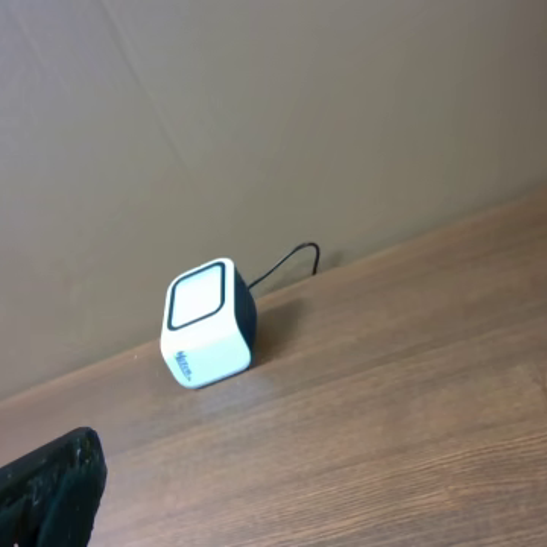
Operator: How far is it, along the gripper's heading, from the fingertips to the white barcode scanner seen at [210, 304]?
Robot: About 388 mm
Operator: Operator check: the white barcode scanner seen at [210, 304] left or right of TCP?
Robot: Left
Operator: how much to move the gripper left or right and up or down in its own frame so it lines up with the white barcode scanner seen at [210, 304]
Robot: Left 142 mm, then down 177 mm
